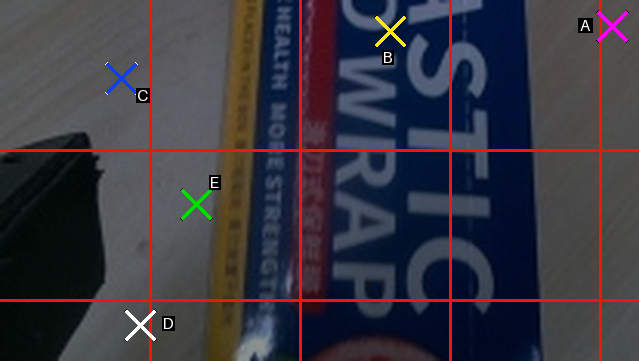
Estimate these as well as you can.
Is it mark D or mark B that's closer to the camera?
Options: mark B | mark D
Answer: mark B
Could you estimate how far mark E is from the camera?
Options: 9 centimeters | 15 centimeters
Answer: 15 centimeters
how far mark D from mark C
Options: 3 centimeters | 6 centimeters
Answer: 6 centimeters
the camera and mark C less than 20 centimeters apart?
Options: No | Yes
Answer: Yes
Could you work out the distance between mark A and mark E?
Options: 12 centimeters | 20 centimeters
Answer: 12 centimeters
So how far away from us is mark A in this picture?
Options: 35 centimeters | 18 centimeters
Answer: 18 centimeters
